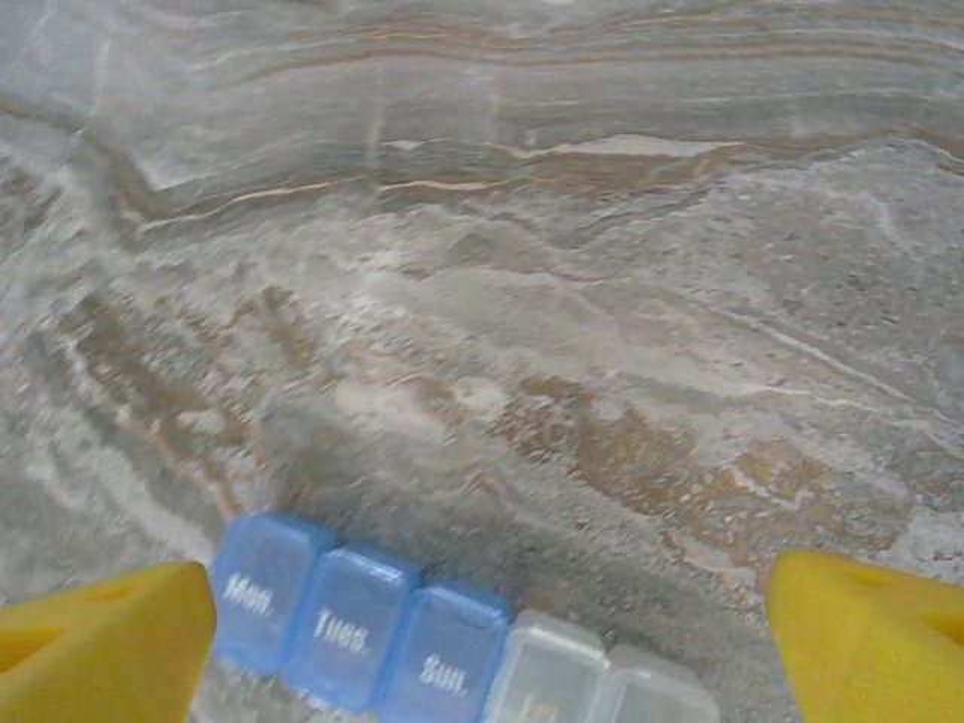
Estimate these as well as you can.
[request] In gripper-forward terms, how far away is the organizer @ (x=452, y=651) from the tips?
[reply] 40 mm
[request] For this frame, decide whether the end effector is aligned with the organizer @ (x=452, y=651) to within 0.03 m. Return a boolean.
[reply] False
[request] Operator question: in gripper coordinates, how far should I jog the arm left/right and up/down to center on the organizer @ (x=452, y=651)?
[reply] 9 mm to the left and 66 mm down
